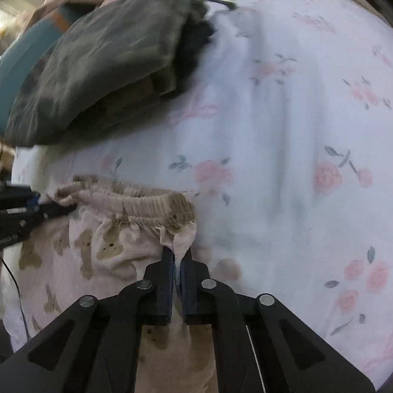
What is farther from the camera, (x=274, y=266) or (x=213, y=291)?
(x=274, y=266)

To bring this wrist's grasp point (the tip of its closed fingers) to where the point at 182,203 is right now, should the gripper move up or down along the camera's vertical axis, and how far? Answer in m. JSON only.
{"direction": "up", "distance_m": 0.036}

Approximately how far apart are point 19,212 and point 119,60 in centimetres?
15.3

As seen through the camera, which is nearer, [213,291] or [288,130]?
[213,291]

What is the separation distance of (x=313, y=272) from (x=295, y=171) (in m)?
0.061

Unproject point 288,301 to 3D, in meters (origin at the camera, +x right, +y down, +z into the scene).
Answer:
(0.056, 0.060, 0.088)

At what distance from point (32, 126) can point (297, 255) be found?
257 millimetres

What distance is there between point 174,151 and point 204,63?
0.099 m

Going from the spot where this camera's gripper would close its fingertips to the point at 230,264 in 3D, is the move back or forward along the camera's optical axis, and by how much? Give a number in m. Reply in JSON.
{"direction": "back", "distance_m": 0.022}

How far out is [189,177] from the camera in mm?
126

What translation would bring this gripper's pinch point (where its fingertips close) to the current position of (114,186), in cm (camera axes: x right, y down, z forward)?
(-5.1, -4.8, 0.7)

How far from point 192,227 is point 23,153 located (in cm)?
42.1

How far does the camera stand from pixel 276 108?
11.4 centimetres

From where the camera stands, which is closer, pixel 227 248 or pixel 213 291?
pixel 213 291

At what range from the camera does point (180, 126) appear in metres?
0.139

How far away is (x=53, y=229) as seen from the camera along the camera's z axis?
154 millimetres

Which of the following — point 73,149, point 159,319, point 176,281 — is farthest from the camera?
point 73,149

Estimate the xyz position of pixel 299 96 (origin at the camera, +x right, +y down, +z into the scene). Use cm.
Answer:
(7.8, -7.4, 10.9)

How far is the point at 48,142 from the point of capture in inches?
5.98

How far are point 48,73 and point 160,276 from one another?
0.252 meters

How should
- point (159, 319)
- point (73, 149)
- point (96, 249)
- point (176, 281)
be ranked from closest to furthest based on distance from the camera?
1. point (159, 319)
2. point (176, 281)
3. point (96, 249)
4. point (73, 149)

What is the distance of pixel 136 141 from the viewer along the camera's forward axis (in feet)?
0.500

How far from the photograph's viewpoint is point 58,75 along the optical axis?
11.3 centimetres

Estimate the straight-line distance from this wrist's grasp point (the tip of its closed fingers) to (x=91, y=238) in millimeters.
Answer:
73

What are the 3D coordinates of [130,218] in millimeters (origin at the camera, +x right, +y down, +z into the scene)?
(-44, 15, 118)

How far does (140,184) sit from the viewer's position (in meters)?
0.138

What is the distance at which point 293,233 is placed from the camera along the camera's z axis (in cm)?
9.6
